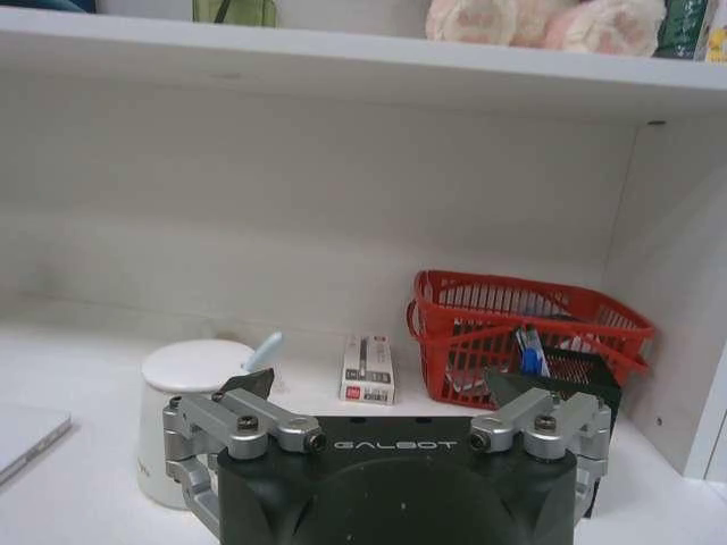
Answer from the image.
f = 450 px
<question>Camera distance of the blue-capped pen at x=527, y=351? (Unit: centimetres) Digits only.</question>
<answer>32.4</answer>
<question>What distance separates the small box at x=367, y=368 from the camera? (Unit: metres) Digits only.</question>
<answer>0.504</answer>
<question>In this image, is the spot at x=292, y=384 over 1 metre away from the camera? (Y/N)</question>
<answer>N</answer>
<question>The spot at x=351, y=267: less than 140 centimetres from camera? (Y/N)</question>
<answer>Y</answer>
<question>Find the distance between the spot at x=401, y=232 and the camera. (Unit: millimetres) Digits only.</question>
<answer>607</answer>
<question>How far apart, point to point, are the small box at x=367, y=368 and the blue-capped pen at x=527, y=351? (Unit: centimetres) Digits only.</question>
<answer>21.9</answer>
